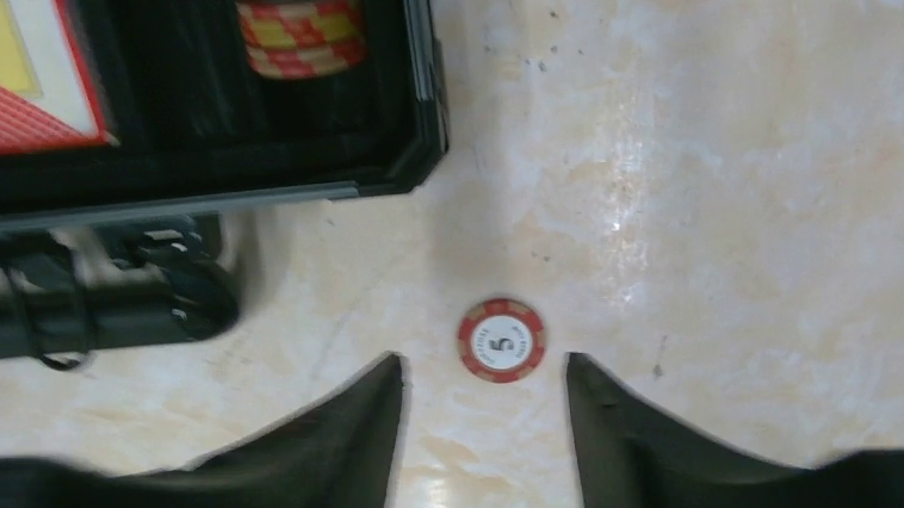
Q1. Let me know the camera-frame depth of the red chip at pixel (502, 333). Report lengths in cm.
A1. Roughly 23.1cm.

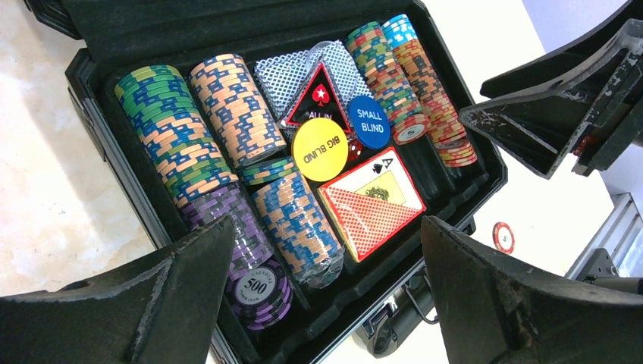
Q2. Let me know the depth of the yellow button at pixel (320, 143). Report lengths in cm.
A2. Roughly 24.5cm.

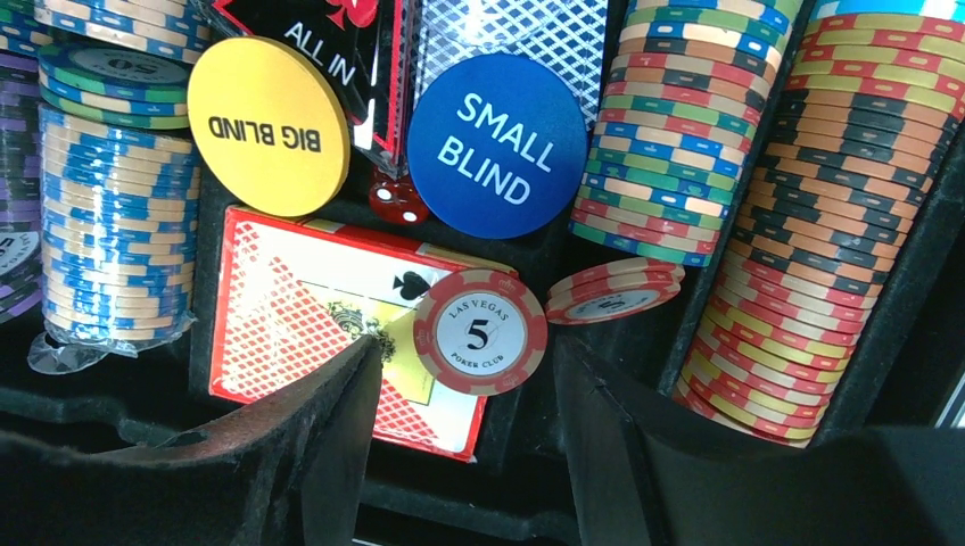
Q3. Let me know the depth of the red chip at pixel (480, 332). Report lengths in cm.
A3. Roughly 14.4cm.

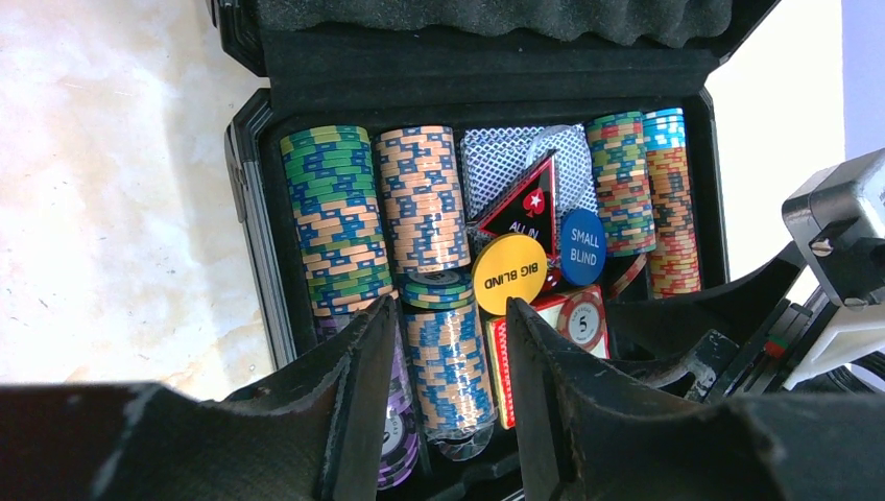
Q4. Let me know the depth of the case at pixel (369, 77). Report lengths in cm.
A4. Roughly 18.0cm.

